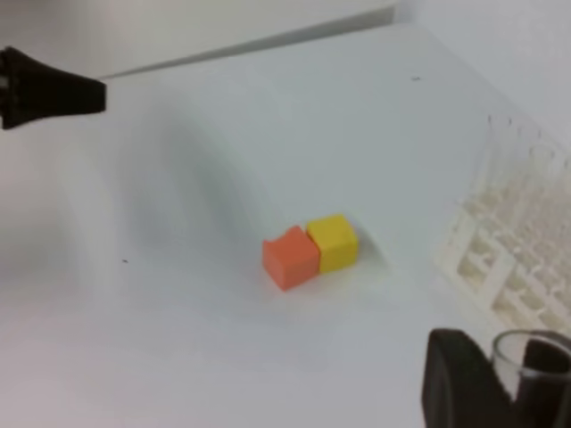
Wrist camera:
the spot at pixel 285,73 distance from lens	0.660 meters
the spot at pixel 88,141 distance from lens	0.565 meters
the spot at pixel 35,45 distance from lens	0.692 meters
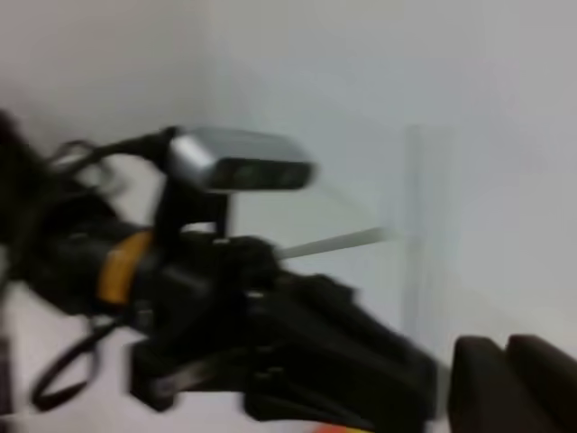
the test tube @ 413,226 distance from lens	0.838 meters
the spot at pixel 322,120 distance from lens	1.028 meters
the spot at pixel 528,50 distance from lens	0.609 meters
